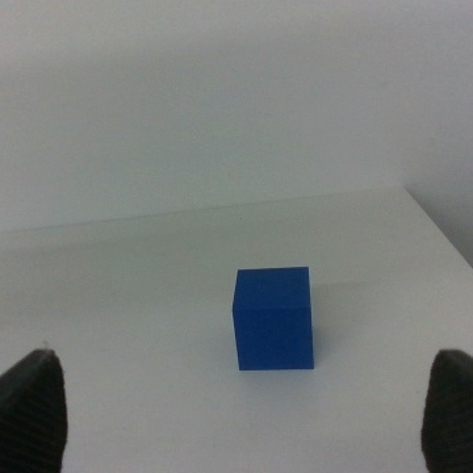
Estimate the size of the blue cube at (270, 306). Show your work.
True size ≈ 6.7 cm
Endpoints: (269, 268), (274, 368)
Size in the image = √((274 - 269)² + (368 - 268)²) = 100 px
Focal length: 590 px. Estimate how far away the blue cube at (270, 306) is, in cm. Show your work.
Distance = focal length · true size / size in the image = 590 · 6.7 / 100 = 39.5 cm
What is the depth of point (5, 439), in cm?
9.0
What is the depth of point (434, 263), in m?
0.495
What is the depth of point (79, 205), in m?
0.637
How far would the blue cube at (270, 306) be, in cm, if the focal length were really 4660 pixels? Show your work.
Distance = focal length · true size / size in the image = 4660 · 6.7 / 100 = 312.2 cm
